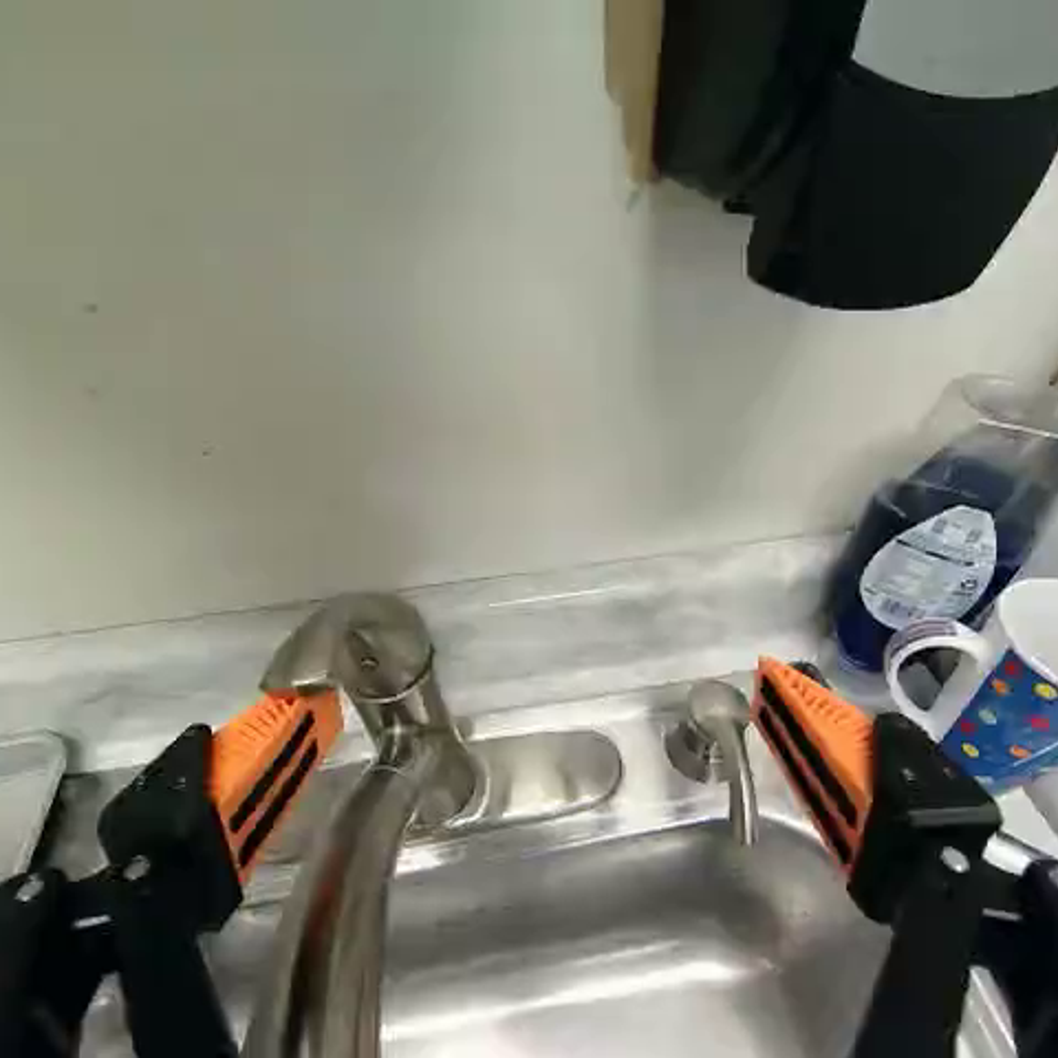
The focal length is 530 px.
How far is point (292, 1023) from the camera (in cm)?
13.0
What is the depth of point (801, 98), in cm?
14.5
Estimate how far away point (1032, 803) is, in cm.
35.4
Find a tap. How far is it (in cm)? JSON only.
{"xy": [366, 644], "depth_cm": 23.7}
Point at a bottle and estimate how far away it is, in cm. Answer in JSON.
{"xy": [944, 534], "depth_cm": 30.7}
